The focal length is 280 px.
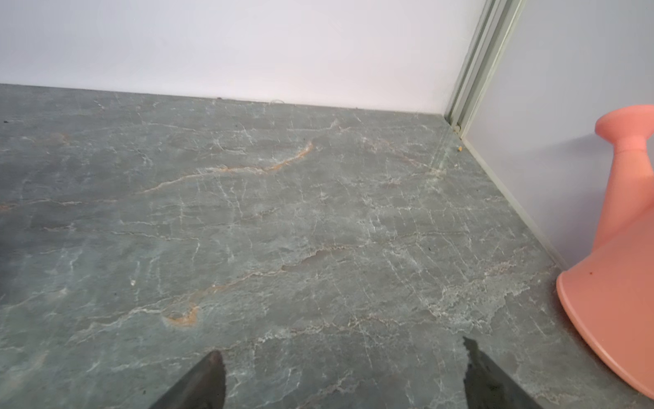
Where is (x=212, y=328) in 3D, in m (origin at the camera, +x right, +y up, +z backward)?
(-0.073, -0.074, -0.180)

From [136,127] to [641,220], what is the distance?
1.574 feet

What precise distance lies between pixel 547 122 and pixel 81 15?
579 millimetres

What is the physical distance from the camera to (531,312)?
206mm

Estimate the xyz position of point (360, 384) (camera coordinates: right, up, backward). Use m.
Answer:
(0.021, -0.101, -0.163)

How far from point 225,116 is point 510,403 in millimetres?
383

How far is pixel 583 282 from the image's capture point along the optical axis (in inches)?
7.72

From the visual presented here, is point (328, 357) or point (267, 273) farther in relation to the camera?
point (267, 273)

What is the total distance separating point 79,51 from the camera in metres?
0.372

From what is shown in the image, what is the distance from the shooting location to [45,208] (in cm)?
23.8

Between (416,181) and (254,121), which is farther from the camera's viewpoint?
(254,121)

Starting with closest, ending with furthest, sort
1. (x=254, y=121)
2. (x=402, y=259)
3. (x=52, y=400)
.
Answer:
(x=52, y=400), (x=402, y=259), (x=254, y=121)

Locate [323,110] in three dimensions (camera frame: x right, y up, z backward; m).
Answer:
(-0.003, 0.128, -0.413)

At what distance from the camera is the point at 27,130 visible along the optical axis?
0.308 m

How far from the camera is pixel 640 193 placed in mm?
200

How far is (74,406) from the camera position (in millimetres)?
148

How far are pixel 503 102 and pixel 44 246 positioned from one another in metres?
0.525

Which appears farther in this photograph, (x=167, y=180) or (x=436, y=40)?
(x=436, y=40)

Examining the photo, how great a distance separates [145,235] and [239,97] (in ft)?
0.853

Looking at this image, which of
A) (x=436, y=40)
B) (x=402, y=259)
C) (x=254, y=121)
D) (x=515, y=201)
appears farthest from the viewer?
(x=436, y=40)

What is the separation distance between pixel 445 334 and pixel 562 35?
36.3 cm

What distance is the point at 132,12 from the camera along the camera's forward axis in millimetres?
353

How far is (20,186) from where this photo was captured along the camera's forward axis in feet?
0.829
